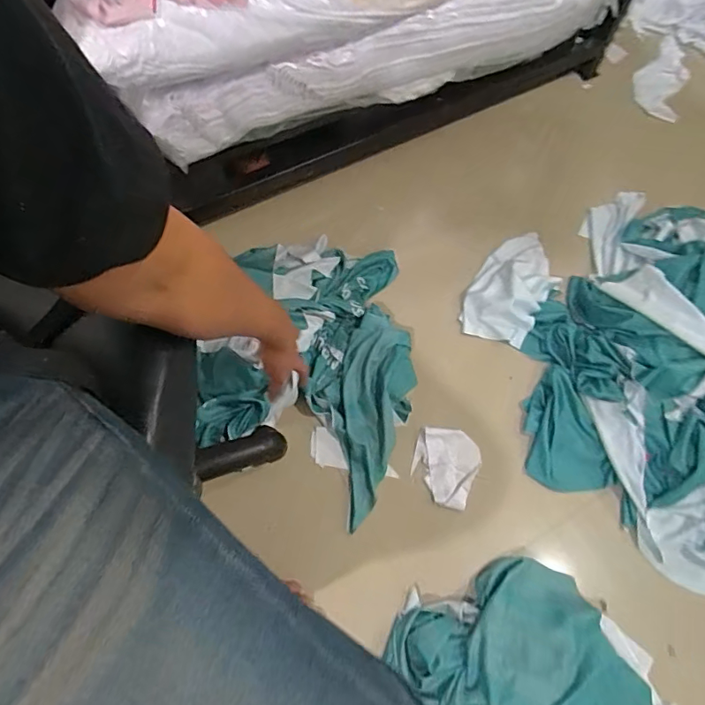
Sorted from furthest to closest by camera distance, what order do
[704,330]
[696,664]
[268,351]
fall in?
1. [704,330]
2. [696,664]
3. [268,351]

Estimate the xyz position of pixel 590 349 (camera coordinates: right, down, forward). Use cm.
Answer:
(42.5, -0.6, 90.2)

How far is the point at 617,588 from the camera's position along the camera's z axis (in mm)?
813

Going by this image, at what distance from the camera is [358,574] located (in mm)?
790

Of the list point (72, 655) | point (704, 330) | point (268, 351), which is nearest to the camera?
point (72, 655)

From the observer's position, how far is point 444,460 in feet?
2.87

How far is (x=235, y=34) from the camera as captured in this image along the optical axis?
2.427 feet

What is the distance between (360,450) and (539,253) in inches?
22.04

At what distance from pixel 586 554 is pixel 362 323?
1.768ft

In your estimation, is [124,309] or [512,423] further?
[512,423]

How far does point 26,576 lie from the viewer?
27.6cm

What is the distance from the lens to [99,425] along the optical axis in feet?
1.19

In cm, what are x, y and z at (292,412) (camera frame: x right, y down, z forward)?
(-10.6, 10.6, 89.3)

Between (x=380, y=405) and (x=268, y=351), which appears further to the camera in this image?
(x=380, y=405)

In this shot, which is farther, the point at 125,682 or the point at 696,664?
the point at 696,664

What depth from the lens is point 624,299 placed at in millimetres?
924

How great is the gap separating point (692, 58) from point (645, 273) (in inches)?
30.16

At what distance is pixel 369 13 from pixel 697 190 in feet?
3.13

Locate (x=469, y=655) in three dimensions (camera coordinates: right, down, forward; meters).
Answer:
(0.165, 0.428, 0.713)

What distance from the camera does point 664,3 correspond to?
4.284ft

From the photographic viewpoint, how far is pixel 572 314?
3.196 feet

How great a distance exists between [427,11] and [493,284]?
0.49 meters

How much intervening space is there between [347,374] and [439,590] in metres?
0.38
